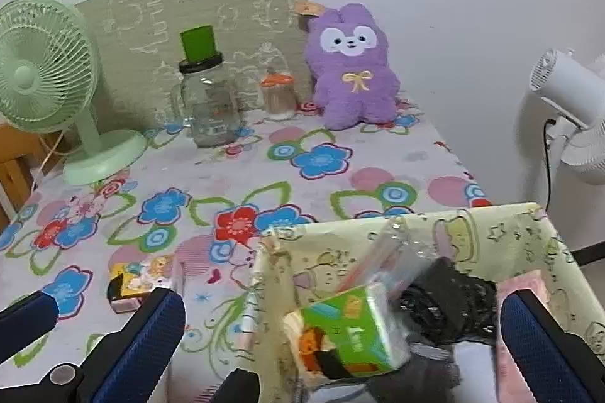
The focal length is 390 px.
Question: If the camera may only move in a straight line, which of the pink packet at pixel (514, 394) or the purple plush is the longer trip to bump?
Answer: the purple plush

Question: If you scanned the image starting at its left edge, which would you reach last, the purple plush or the pink packet at pixel (514, 394)?
Answer: the pink packet

Question: If the purple plush were pushed straight away from the pink packet at pixel (514, 394), which way would it move from the camera's view, left or right?
Answer: left

Question: Someone ordered these by distance from the lens, farthest first: the purple plush, then the pink packet at pixel (514, 394). Is that wrong or correct?
Answer: correct

Question: With image rows numbered from the top starting at zero, is the row number of the purple plush larger than that of the pink packet at pixel (514, 394)?
Answer: no

